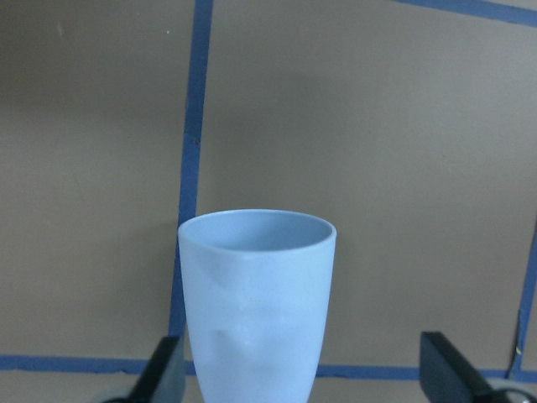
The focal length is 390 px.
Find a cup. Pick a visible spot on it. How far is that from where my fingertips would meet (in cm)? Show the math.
Where the fingertips would meet: pixel (299, 343), depth ≈ 16.0 cm
Cup: pixel (256, 266), depth ≈ 17.0 cm
Ahead = object depth - fingertip depth = 17.0 - 16.0 = 1.0 cm
Right of the fingertips ≈ -1.8 cm
Down from the fingertips ≈ -3.0 cm
Straight-line distance = sqrt(ahead^2 + right^2 + down^2) = sqrt(1.0^2 + (-1.8)^2 + (-3.0)^2) = 3.6 cm
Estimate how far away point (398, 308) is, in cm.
26.3
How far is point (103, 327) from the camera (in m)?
0.236
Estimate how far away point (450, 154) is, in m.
0.255
